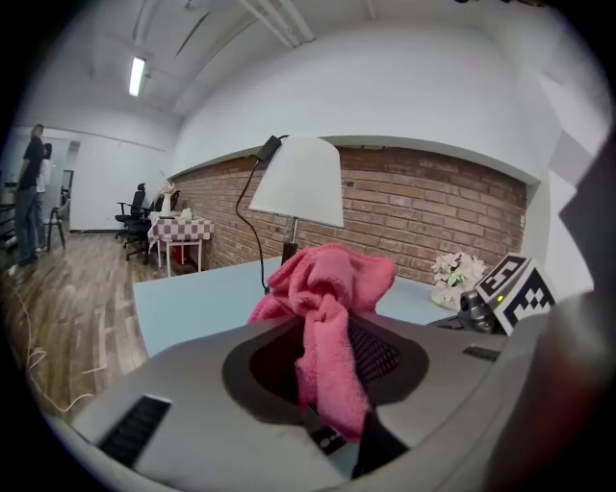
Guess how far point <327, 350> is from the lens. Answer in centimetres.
8.6cm
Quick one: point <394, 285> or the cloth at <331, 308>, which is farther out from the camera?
point <394, 285>
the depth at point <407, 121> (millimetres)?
505mm
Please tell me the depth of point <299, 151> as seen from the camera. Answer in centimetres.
24.8cm
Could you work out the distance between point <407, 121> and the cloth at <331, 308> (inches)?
34.4in
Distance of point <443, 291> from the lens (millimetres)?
348mm
